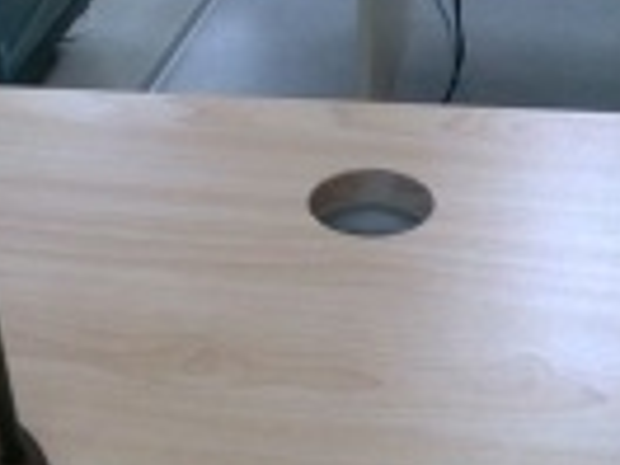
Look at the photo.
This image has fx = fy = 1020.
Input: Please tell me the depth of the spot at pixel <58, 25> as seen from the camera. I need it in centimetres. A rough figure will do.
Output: 198 cm.
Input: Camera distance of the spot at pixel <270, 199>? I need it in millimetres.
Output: 420 mm.
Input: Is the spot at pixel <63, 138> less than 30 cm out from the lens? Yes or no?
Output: No.
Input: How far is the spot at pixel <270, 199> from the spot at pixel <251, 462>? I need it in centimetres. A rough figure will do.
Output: 14 cm.
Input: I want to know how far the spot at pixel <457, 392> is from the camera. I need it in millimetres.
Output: 327 mm.
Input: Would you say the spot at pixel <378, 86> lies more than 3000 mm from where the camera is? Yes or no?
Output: No.
